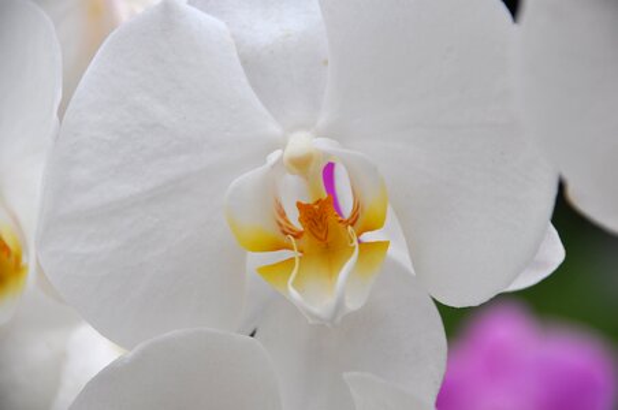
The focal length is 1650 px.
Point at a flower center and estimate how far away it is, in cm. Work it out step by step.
Pixel: (316, 224)
Edge pixels: (289, 140), (343, 315)
Size in the image = √((343 − 289)² + (315 − 140)²) = 183 px
Real size ≈ 3.3 cm
Depth = focal length × real size / size in the image = 1650 × 3.3 / 183 = 29.8 cm
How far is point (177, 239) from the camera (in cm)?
29.8
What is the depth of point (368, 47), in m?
0.288
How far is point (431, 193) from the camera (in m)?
0.297
